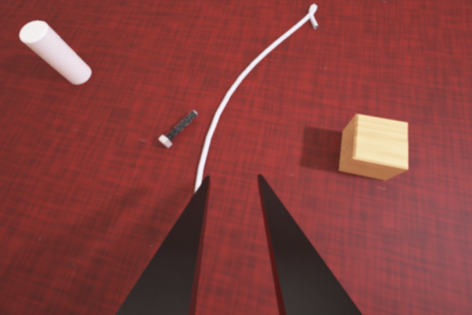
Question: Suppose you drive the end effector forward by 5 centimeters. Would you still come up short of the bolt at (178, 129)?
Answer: Yep.

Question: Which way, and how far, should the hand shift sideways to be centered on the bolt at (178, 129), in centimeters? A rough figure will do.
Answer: From here, 4 centimeters left.

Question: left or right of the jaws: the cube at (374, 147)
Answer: Right, no doubt.

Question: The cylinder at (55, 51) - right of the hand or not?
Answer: Nope.

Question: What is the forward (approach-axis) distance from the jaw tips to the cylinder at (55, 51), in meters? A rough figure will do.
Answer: Around 0.08 meters to go.

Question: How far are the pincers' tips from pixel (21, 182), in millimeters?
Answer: It's 164 millimeters.

